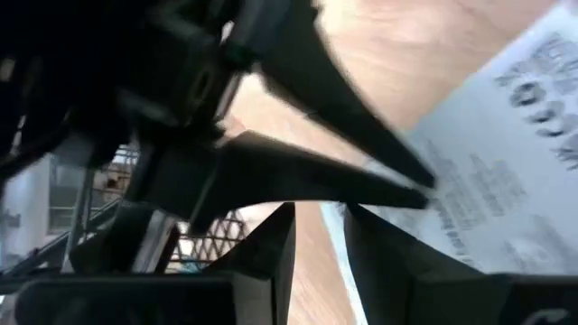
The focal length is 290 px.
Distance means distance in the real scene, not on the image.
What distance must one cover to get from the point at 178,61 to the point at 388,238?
0.074m

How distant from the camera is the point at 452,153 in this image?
0.362 ft

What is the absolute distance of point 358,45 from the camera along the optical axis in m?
0.158

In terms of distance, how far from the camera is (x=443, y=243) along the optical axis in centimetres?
11.0

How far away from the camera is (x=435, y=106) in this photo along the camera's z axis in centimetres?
11.7

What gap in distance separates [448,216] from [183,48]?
0.107 metres

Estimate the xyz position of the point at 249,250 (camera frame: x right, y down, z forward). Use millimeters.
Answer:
(-9, 20, 68)

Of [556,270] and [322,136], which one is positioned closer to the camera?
[556,270]

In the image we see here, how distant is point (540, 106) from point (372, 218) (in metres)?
0.062

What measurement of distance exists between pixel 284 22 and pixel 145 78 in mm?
44

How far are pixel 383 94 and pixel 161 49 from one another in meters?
0.101

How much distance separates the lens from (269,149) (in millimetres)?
102

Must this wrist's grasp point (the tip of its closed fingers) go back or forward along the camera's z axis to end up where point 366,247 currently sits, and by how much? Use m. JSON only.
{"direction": "back", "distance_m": 0.028}

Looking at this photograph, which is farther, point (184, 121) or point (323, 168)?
point (323, 168)

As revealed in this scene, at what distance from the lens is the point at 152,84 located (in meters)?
0.082

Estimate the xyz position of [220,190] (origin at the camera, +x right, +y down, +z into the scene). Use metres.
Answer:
(-0.023, 0.009, 0.099)

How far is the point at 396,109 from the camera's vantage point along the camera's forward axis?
13.3cm

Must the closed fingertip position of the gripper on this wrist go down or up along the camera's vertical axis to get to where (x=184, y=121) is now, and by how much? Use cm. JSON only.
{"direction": "up", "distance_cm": 3.1}

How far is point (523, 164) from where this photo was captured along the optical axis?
3.58 inches

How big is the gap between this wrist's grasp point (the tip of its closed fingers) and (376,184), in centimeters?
2.9

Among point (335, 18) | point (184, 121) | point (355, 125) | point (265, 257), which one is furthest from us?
point (335, 18)

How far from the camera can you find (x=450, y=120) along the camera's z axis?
112mm

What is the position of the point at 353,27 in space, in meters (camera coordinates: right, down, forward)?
(0.035, -0.076, 0.163)

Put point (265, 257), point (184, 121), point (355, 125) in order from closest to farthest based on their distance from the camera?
point (265, 257)
point (184, 121)
point (355, 125)

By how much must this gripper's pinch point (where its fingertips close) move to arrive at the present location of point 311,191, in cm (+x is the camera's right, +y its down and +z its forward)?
(-0.3, -0.8, 0.2)

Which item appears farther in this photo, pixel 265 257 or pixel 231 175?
pixel 231 175

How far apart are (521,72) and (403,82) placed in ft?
0.148
